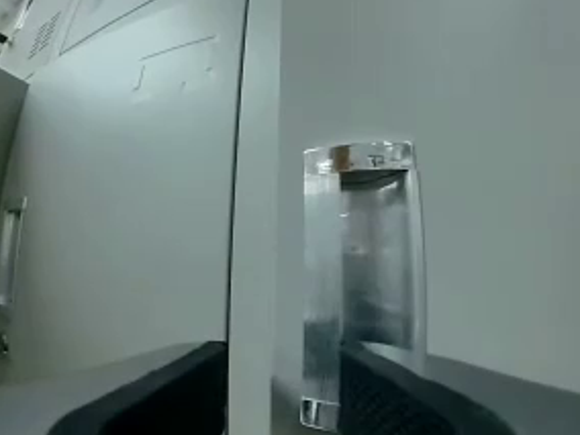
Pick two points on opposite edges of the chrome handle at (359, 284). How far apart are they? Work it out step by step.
Real span ≈ 4.3 cm
Endpoints: (305, 284), (423, 286)
Span in pixels = √((423 − 305)² + (286 − 284)²) = 118 px
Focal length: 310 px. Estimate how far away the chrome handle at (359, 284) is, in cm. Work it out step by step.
Depth = focal length × real span ÷ span in pixels = 310 × 4.3 ÷ 118 = 11.3 cm
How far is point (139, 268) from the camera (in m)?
0.164
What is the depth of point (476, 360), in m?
0.090
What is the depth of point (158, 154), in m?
0.178
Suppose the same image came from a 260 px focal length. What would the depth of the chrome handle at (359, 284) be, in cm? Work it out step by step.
Depth = focal length × real span ÷ span in pixels = 260 × 4.3 ÷ 118 = 9.5 cm
